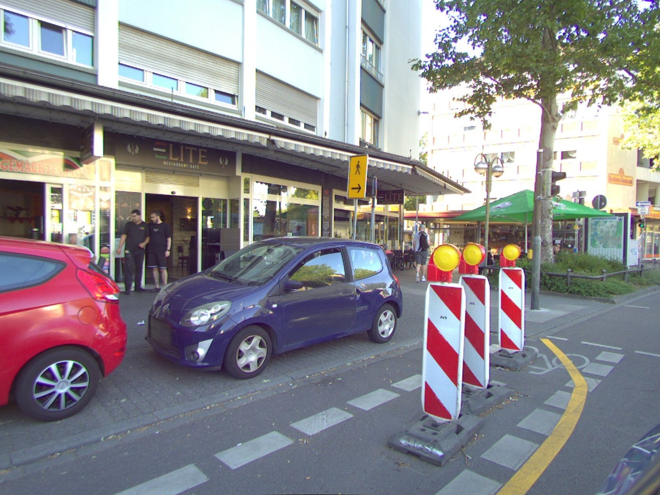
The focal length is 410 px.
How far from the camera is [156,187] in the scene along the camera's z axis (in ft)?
32.9

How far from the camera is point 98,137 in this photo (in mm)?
7240

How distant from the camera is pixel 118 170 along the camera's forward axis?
945cm

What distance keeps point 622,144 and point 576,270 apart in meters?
18.9

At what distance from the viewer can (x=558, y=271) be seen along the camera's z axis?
11.3 metres

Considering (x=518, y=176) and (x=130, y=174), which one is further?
(x=518, y=176)

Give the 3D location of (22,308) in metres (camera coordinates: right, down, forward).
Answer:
(-2.37, 0.45, 3.07)

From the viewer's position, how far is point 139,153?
9.05 metres

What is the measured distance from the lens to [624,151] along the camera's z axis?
3053 centimetres

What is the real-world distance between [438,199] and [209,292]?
32.7 m

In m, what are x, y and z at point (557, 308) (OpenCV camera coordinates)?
(4.80, 1.25, 8.86)

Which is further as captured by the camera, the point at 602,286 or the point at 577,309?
the point at 602,286

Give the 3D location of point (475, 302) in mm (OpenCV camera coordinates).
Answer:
(3394, 1221, 9691)

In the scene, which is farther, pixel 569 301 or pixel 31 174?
pixel 569 301

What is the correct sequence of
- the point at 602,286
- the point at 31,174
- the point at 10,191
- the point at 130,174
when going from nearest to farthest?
the point at 31,174
the point at 130,174
the point at 602,286
the point at 10,191

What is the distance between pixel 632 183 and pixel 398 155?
92.9 feet

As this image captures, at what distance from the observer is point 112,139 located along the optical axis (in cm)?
866

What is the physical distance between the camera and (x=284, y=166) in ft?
40.0

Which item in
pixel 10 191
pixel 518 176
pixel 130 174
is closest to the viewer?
pixel 130 174

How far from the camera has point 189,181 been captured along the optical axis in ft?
34.8

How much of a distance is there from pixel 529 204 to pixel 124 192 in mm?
12498

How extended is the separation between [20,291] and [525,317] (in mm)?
7854

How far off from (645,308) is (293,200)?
9094 millimetres
